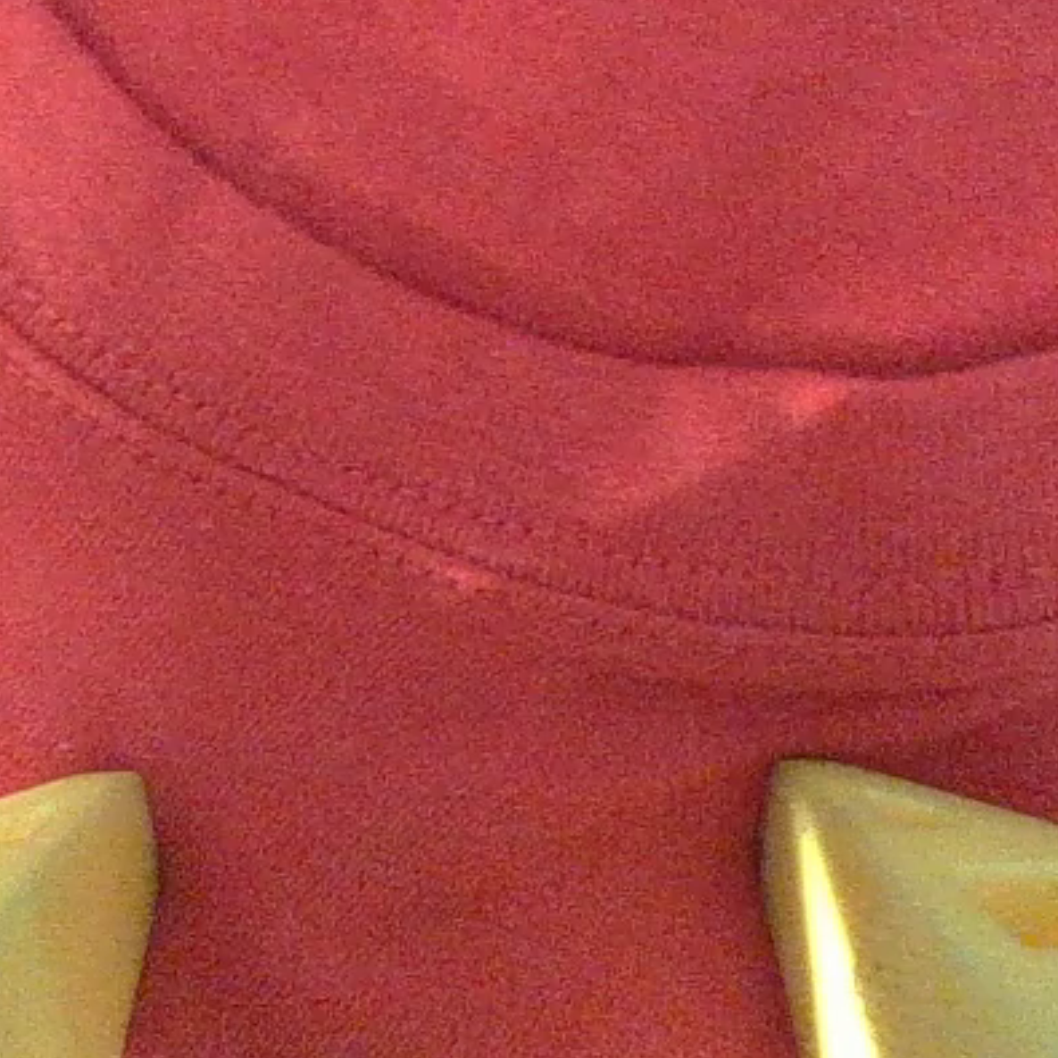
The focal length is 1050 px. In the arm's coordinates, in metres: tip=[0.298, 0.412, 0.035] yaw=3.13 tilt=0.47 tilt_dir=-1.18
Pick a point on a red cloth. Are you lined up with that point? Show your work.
Red cloth: pixel (445, 325)
Spot straight below the gripper: (459, 814)
Gap right in the picture ≈ -0.002 m
Gap up in the picture ≈ 0.044 m
Picture right, in the arm's axes = (cos(yaw), sin(yaw)) = (cos(3.13), sin(3.13)) = (-1.000, 0.012)
Picture up, in the arm's axes = (-sin(yaw), cos(yaw)) = (-0.012, -1.000)
Move = gap right × picture right + gap up × picture up = -0.002 × (-1.000, 0.012) + 0.044 × (-0.012, -1.000) = (0.001, -0.044) m
Target = tip + move = (0.298, 0.412) + (0.001, -0.044) = (0.299, 0.368) m
Length of the move = √(0.001² + (-0.044)²) = 0.044 m
Lined up (within 0.02 m)? 0.044 ≥ 0.02, so no
